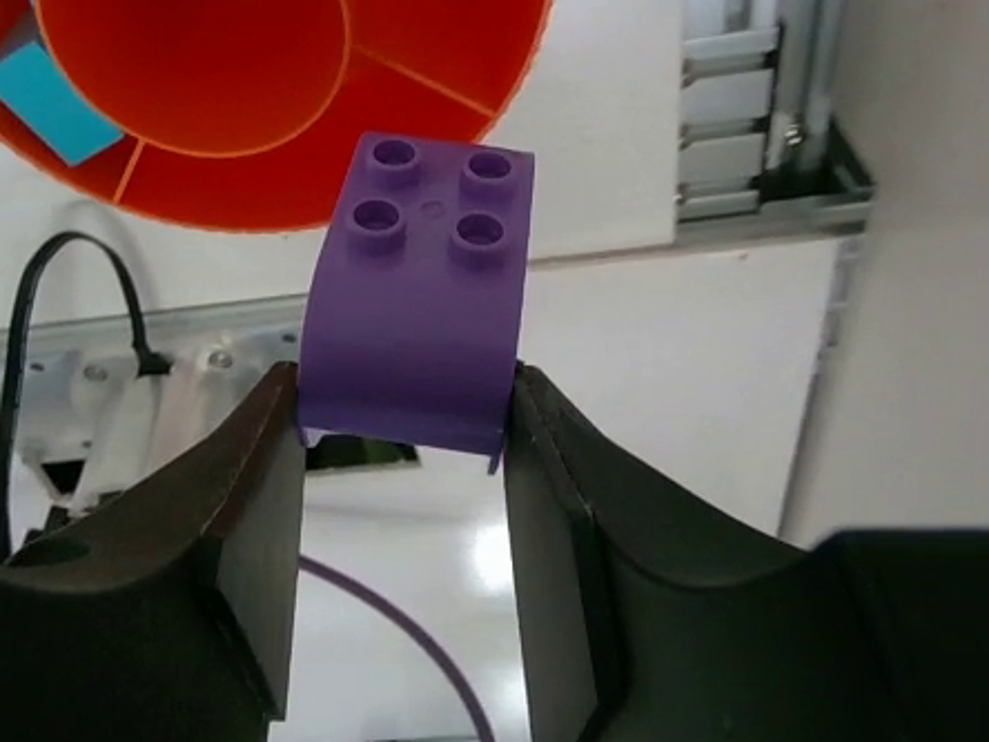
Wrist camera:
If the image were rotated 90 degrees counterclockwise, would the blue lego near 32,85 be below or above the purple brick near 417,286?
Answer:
Below.
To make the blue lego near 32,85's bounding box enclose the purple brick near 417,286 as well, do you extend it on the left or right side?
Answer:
Right.
